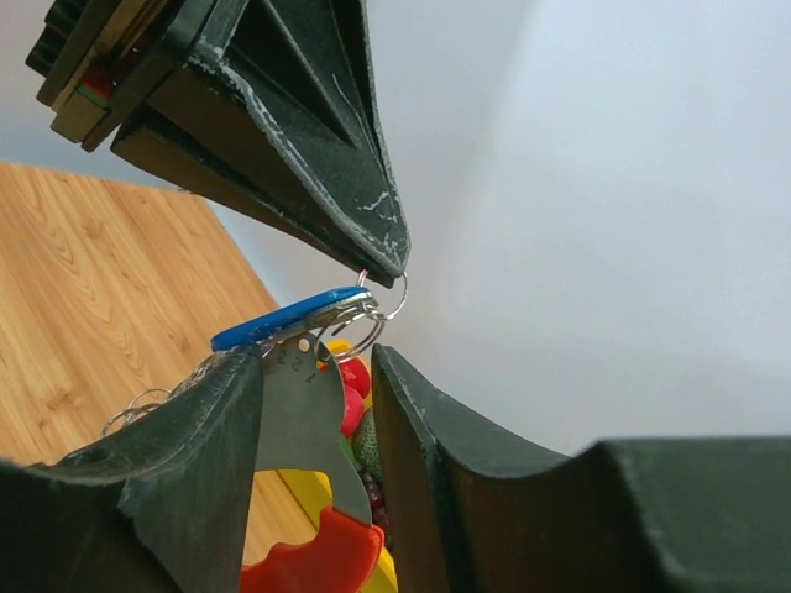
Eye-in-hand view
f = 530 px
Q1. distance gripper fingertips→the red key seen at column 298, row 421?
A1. About 0.020 m.

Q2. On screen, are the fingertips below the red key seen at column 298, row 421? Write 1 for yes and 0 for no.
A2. 0.

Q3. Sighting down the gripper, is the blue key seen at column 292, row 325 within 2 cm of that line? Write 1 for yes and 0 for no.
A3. 1

